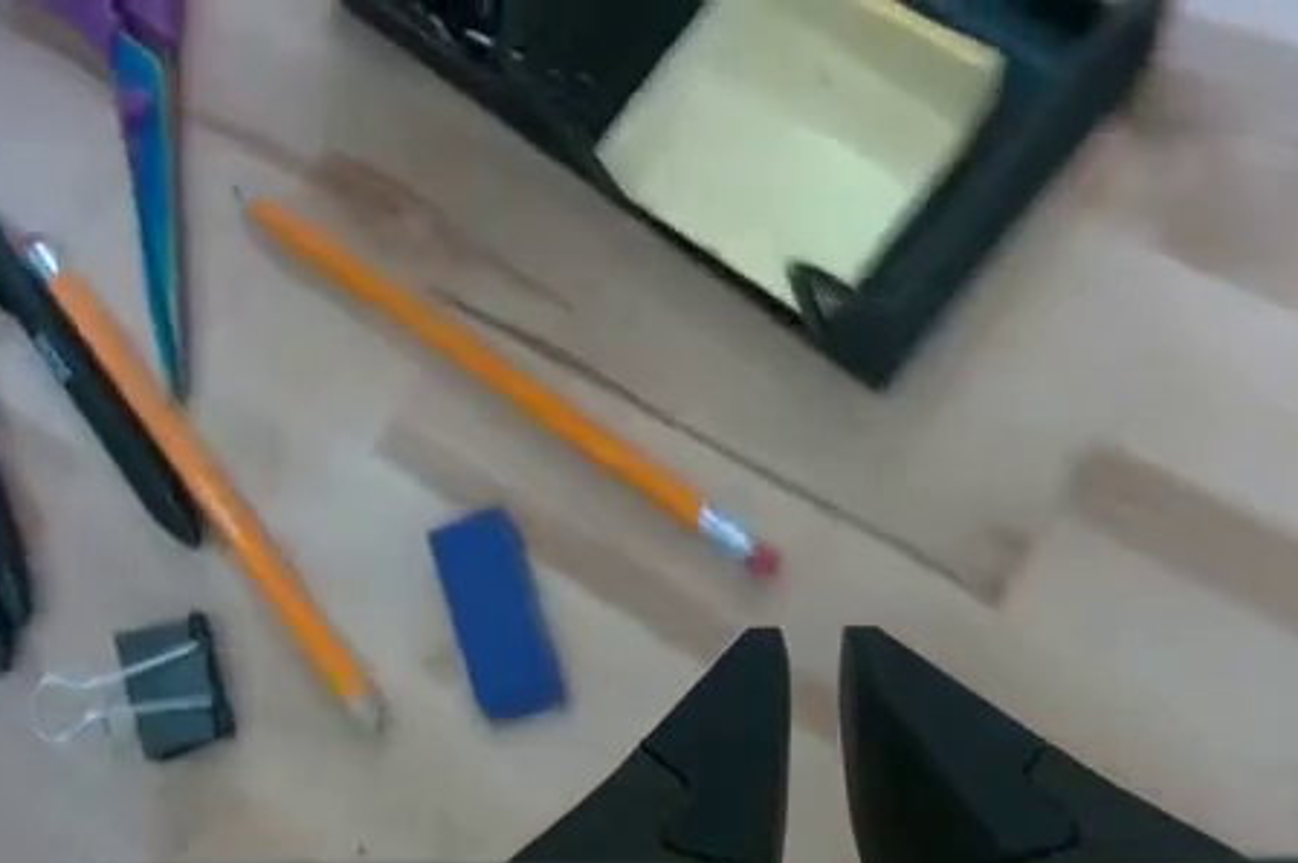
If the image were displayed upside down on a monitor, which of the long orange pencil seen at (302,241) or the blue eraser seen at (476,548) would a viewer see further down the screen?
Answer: the long orange pencil
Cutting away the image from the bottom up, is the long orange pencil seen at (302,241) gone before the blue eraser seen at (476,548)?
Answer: no
